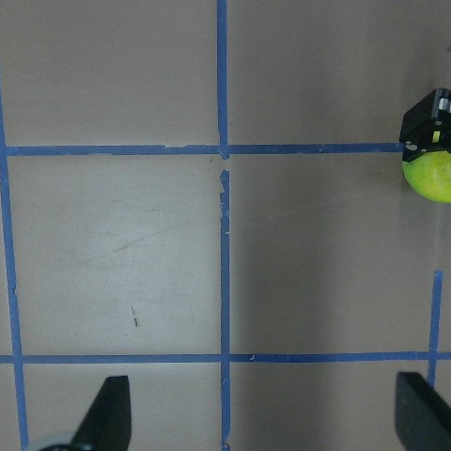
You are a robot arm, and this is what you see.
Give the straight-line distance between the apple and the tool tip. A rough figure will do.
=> The fingertips are 325 millimetres from the apple.
